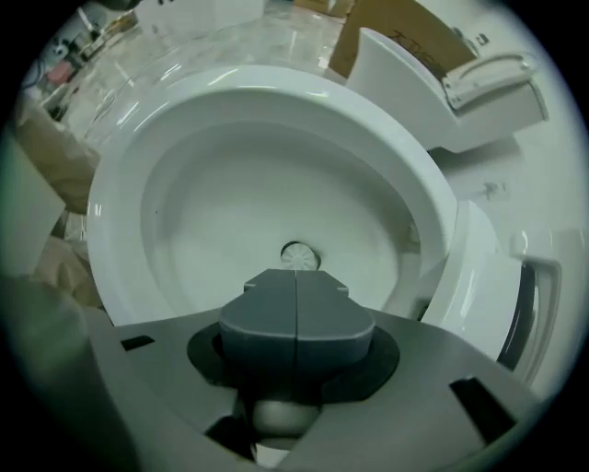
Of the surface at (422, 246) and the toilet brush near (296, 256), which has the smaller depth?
The surface at (422, 246)

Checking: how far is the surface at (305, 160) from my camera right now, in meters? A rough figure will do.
0.18 m

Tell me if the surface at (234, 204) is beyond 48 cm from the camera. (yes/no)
No

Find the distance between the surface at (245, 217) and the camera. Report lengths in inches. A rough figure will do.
9 in

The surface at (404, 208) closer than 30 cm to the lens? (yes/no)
Yes

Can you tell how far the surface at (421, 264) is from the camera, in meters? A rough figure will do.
0.16 m

